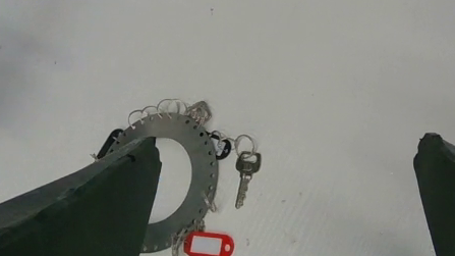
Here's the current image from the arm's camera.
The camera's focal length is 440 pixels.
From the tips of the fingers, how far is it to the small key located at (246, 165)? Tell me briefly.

That's about 270mm.

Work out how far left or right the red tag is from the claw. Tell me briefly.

My estimate is 73mm left.

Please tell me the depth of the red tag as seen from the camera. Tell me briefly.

Looks like 393mm.

